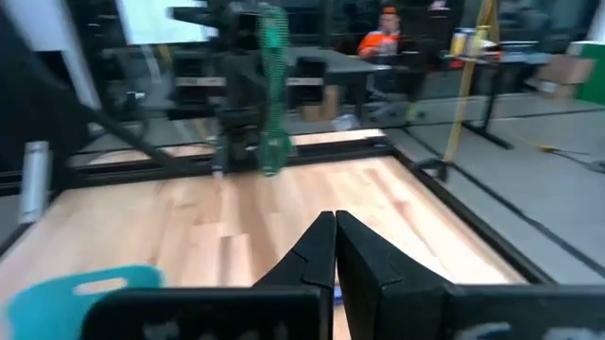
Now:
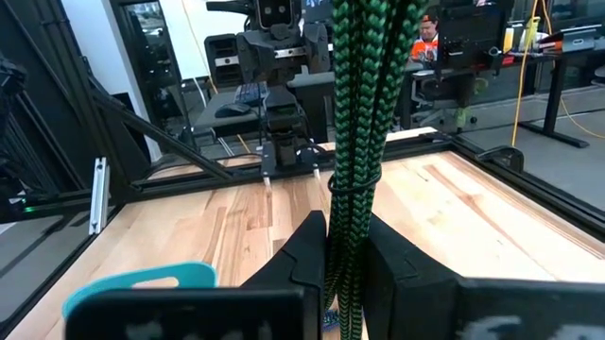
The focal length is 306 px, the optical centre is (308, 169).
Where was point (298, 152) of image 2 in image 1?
[250, 148]
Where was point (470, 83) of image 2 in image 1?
[421, 80]
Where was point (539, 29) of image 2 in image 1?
[486, 37]
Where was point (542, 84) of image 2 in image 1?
[484, 86]
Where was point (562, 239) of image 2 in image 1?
[466, 247]
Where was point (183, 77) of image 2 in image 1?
[132, 42]
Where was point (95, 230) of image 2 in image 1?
[29, 219]
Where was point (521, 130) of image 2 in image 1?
[461, 129]
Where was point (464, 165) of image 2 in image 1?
[400, 173]
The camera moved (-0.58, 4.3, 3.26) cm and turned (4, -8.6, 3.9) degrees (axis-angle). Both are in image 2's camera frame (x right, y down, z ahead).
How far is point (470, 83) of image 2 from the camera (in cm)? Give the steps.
In image 1: (421, 80)
Lens distortion: small
With the camera's turn undone = (421, 80) rotated by (-4, 8.6, -3.9) degrees = (468, 88)
Shift in y = 88 − 83 = 5 px, too small to triangulate
Depth by eye ≈ 264.3 cm
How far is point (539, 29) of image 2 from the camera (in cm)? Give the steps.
In image 1: (486, 37)
Lens distortion: small
With the camera's turn undone = (486, 37) rotated by (-4, 8.6, -3.9) degrees = (537, 35)
Shift in y = 35 − 29 = 6 px, too small to triangulate
Depth by eye ≈ 257.8 cm
